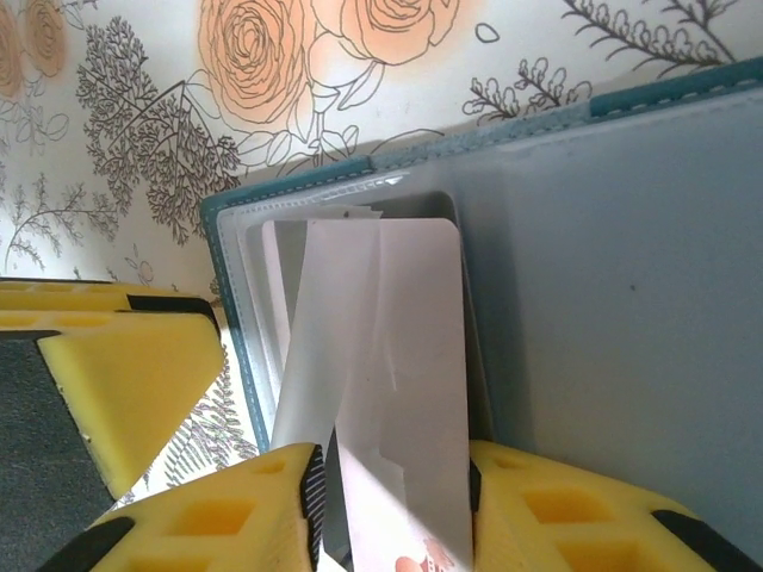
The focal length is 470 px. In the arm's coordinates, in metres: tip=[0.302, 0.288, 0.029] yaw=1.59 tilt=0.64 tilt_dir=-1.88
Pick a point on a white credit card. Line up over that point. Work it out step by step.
White credit card: pixel (399, 346)
Where the gripper would land: (390, 462)
Error right in the image ≈ 0.005 m
Error up in the image ≈ 0.027 m
Image right, in the arm's axes = (cos(yaw), sin(yaw)) = (cos(1.59), sin(1.59)) = (-0.019, 1.000)
Image up, in the arm's axes = (-sin(yaw), cos(yaw)) = (-1.000, -0.019)
Move = error right × image right + error up × image up = 0.005 × (-0.019, 1.000) + 0.027 × (-1.000, -0.019) = (-0.027, 0.004) m
Target = tip + move = (0.302, 0.288) + (-0.027, 0.004) = (0.275, 0.292) m
Distance to move = √((-0.027)² + 0.004²) = 0.027 m
Lined up before the move (within 0.02 m)? 0.027 ≥ 0.02, so no
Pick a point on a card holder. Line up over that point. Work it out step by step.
Card holder: pixel (620, 274)
Where the gripper would land: (390, 462)
Error right in the image ≈ 0.037 m
Error up in the image ≈ 0.040 m
Image right, in the arm's axes = (cos(yaw), sin(yaw)) = (cos(1.59), sin(1.59)) = (-0.019, 1.000)
Image up, in the arm's axes = (-sin(yaw), cos(yaw)) = (-1.000, -0.019)
Move = error right × image right + error up × image up = 0.037 × (-0.019, 1.000) + 0.040 × (-1.000, -0.019) = (-0.041, 0.036) m
Target = tip + move = (0.302, 0.288) + (-0.041, 0.036) = (0.261, 0.324) m
Distance to move = √((-0.041)² + 0.036²) = 0.055 m
Lined up before the move (within 0.02 m)? 0.055 ≥ 0.02, so no
